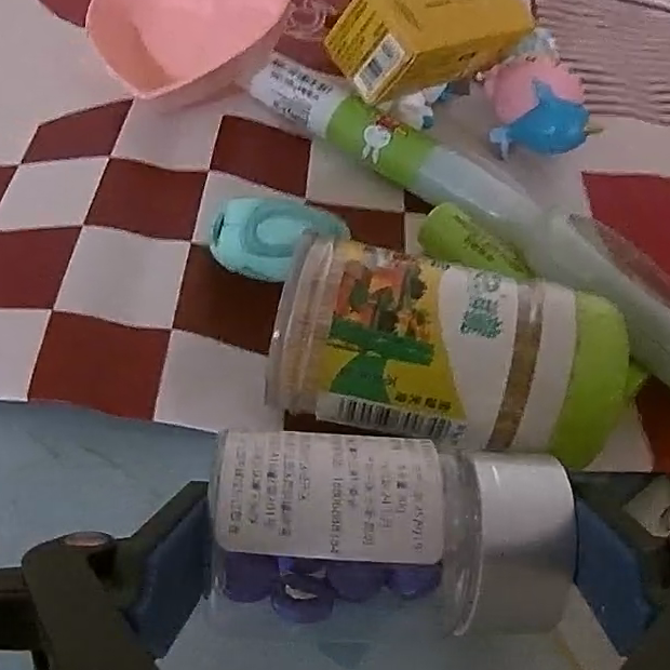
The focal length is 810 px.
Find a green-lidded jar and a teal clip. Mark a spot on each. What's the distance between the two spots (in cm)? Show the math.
Green-lidded jar: pixel (455, 346), depth ≈ 17.6 cm
Teal clip: pixel (265, 238), depth ≈ 20.9 cm
Difference in the image plane ≈ 5.4 cm
Depth difference = 20.9 - 17.6 = 3.3 cm
Straight-line distance = sqrt(difference in the image plane^2 + depth difference^2) = sqrt(5.4^2 + 3.3^2) = 6.3 cm
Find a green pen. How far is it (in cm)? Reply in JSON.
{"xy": [400, 147], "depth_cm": 25.8}
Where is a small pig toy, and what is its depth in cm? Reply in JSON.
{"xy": [534, 103], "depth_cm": 27.9}
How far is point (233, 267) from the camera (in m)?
0.209
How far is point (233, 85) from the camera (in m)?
0.284
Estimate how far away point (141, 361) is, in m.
0.196
